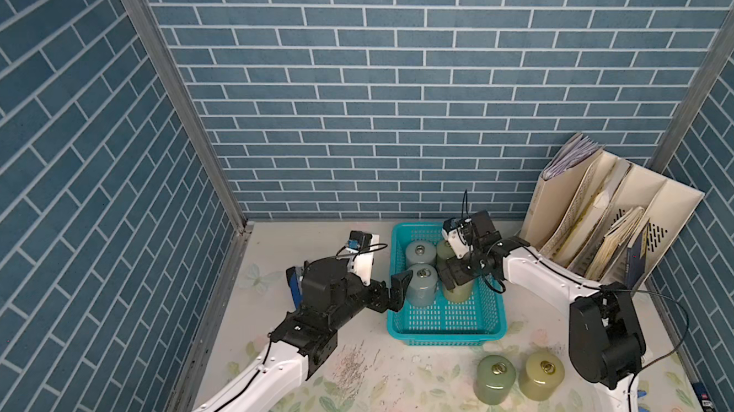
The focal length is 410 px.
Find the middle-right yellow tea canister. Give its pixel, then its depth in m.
(461, 292), 1.027 m
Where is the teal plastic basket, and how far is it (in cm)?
(401, 235), 108.7 cm
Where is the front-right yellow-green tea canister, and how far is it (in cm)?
(541, 376), 83.9 cm
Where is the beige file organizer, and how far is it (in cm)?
(617, 220), 94.1 cm
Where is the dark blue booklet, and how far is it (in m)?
(635, 267), 0.978 m
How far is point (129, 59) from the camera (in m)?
0.81
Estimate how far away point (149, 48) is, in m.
0.85
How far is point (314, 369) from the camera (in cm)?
60.3
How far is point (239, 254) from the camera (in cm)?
118.2
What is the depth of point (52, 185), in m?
0.63
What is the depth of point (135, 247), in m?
0.81
